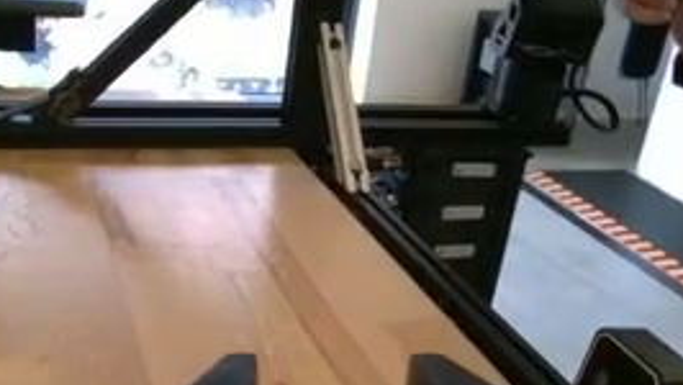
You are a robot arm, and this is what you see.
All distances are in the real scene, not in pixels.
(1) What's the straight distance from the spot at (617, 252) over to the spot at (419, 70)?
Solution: 104.2 centimeters
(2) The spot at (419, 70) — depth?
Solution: 331.5 centimeters
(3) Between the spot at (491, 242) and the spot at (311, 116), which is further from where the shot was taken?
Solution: the spot at (491, 242)
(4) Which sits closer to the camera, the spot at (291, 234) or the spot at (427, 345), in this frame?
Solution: the spot at (427, 345)
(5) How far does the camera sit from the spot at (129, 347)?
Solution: 42.0 centimeters
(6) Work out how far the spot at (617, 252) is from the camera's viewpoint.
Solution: 277.9 centimeters
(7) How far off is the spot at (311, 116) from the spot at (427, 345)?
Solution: 31.3 centimeters
